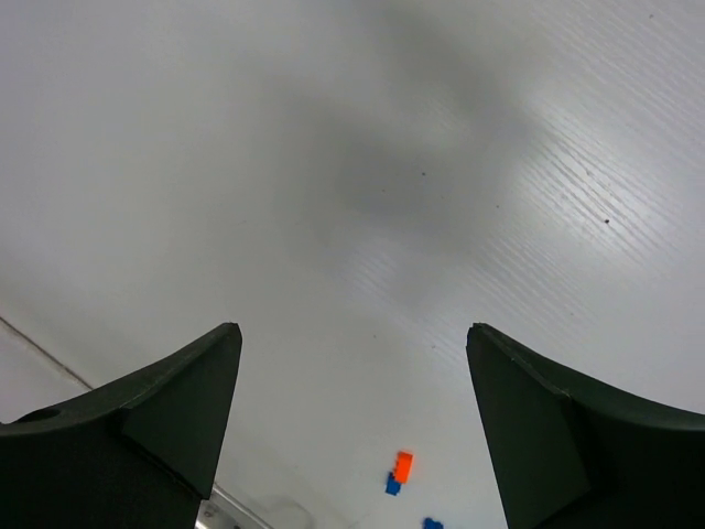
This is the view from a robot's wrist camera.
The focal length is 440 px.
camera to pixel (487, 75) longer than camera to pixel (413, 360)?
no
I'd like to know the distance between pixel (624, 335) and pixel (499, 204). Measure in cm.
11.2 cm
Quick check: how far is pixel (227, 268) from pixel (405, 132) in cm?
16.1 cm
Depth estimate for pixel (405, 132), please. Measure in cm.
25.3 cm
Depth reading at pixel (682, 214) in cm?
23.1 cm
